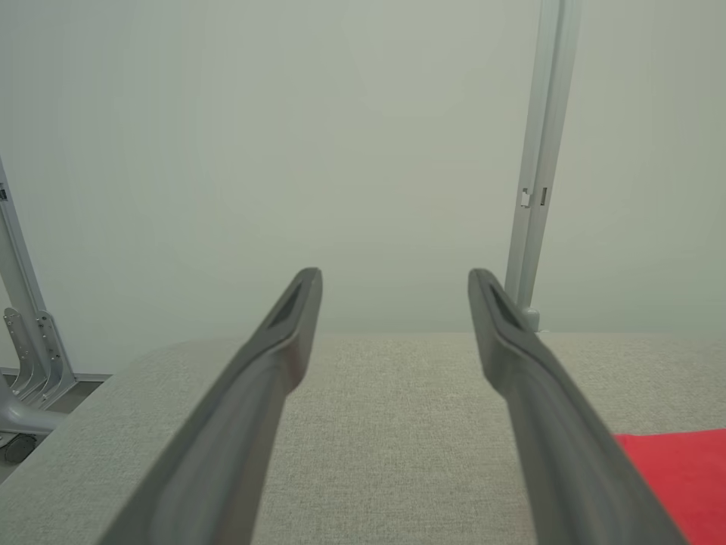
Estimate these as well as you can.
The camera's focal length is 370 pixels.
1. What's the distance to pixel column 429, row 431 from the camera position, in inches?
12.3 in
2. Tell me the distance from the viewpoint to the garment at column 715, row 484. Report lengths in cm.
20.9 cm
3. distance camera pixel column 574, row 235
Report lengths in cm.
70.3 cm
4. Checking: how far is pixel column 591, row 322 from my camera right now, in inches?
30.4 in
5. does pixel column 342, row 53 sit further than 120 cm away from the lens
No
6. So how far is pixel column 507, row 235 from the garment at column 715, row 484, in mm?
535 mm
